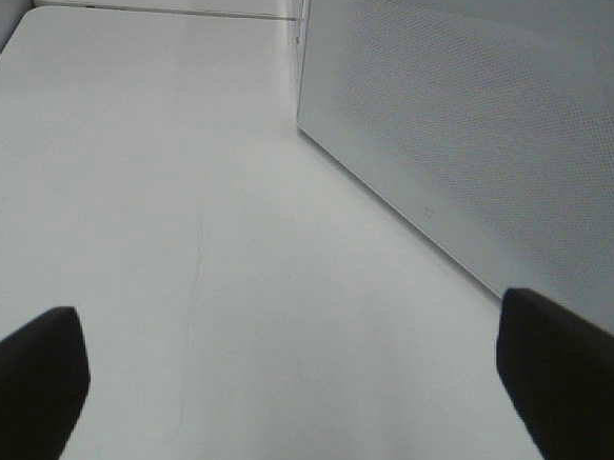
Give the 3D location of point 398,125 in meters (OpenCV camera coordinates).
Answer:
(0.076, -0.086, 0.429)

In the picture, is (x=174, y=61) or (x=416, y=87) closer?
(x=416, y=87)

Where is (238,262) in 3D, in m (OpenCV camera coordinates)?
(-0.058, 0.028, 0.442)

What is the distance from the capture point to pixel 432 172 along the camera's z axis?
16.73 inches

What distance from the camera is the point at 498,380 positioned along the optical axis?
1.302 ft

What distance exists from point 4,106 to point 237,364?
15.16 inches

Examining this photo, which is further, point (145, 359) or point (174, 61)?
point (174, 61)

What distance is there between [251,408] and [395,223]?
0.702 feet

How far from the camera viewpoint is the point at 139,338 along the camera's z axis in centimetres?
39.1

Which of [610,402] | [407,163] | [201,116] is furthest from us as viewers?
[201,116]

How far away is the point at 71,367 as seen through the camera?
4.46 inches

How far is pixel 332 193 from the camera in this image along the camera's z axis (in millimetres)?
504

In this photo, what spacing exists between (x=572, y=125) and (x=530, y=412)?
25.1cm

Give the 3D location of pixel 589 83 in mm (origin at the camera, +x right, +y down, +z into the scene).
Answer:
(158, -82, 294)

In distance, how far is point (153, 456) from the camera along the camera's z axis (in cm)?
34.0

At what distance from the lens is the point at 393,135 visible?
0.439 metres

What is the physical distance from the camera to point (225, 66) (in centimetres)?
62.2

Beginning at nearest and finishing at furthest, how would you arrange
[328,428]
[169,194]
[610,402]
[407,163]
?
[610,402], [328,428], [407,163], [169,194]

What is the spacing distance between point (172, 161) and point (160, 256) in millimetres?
116

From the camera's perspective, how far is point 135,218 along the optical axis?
46.2 centimetres

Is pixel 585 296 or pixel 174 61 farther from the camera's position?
pixel 174 61

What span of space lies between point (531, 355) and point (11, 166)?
0.506m

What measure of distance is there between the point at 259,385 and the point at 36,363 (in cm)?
29.1
